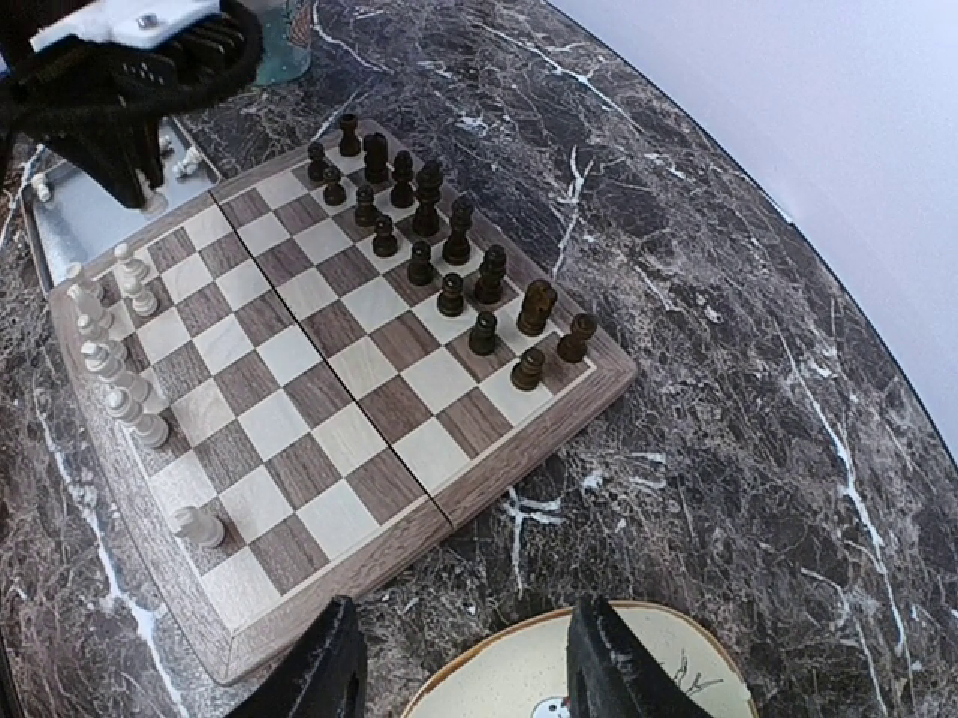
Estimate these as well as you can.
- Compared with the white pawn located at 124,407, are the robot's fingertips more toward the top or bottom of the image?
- The robot's fingertips are closer to the bottom edge than the white pawn located at 124,407.
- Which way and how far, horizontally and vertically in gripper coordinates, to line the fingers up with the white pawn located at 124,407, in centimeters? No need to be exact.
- The alignment correction needed for the white pawn located at 124,407 in the gripper frame is 16 centimeters to the left and 2 centimeters down.
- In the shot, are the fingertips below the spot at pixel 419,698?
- No.
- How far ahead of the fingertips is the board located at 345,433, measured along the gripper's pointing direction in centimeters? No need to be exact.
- The board located at 345,433 is 15 centimeters ahead.
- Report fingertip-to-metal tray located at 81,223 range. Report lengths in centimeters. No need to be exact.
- Something like 44 centimeters.
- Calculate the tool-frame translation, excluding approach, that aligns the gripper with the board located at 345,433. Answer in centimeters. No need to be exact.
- The sideways and vertical offset from the gripper's axis to the board located at 345,433 is 6 centimeters to the left and 6 centimeters down.
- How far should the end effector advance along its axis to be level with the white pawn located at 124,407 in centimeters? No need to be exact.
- 11 centimeters in the pointing direction.
